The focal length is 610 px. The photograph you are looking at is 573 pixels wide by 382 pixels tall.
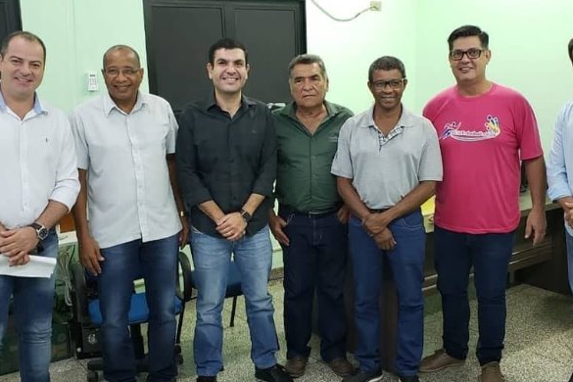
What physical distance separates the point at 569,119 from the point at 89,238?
1981 mm

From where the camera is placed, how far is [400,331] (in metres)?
2.76

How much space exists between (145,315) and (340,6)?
9.81 ft

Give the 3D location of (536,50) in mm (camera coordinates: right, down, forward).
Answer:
(1764, -993, 4316)

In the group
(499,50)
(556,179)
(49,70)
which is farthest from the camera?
(499,50)

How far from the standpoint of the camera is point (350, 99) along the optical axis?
16.3 feet

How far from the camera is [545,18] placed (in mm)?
4231

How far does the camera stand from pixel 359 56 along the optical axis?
4.97 m

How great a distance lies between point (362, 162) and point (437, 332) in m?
1.48

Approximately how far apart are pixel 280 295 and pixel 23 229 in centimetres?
230

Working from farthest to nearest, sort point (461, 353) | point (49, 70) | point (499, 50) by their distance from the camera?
point (499, 50)
point (49, 70)
point (461, 353)

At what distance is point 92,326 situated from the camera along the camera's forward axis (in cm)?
303

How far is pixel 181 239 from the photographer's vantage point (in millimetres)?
2737

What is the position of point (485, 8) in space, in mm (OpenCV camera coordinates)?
(1486, -1364, 4586)

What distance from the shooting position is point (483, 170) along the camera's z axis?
2.61 meters

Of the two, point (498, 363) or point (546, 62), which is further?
point (546, 62)

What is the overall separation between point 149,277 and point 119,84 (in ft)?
2.65

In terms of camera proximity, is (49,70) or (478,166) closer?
(478,166)

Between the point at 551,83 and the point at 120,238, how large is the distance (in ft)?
10.5

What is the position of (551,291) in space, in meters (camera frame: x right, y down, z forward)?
(1.83, 0.69, 4.16)

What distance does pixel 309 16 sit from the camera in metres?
4.70

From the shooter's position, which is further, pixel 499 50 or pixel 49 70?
pixel 499 50

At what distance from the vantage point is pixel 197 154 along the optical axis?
262 cm
